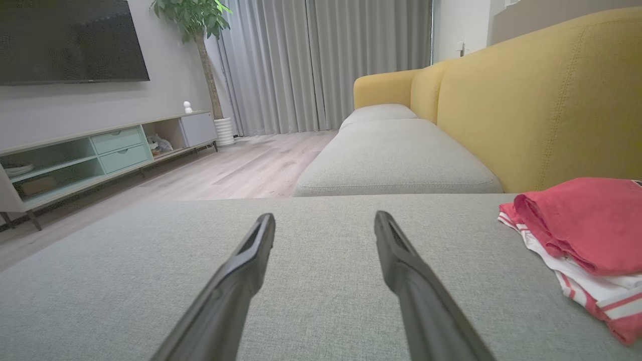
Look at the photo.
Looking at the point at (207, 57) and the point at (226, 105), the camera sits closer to the point at (207, 57).
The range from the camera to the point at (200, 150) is 3.25 m.
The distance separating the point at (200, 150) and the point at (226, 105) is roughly 1.01 m.
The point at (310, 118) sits 3.73 m from the camera.
